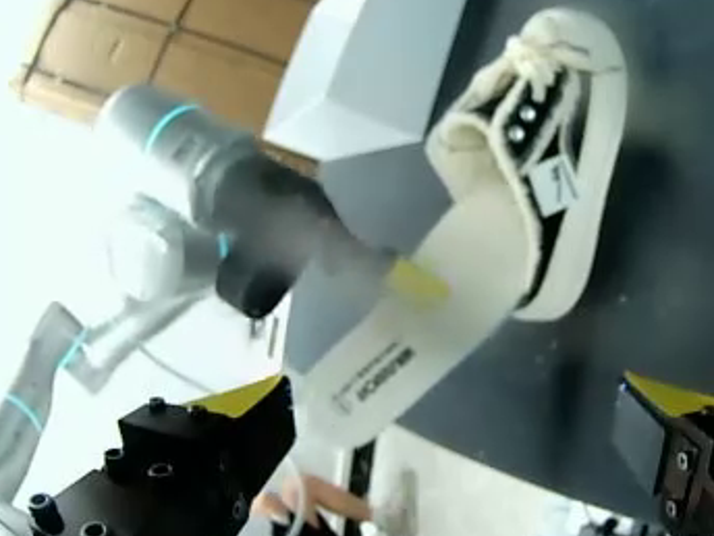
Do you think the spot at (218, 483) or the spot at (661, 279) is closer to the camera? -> spot at (218, 483)
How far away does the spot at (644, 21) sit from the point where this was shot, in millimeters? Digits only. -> 258
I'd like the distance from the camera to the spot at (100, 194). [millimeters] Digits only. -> 1429
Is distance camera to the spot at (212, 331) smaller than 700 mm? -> no
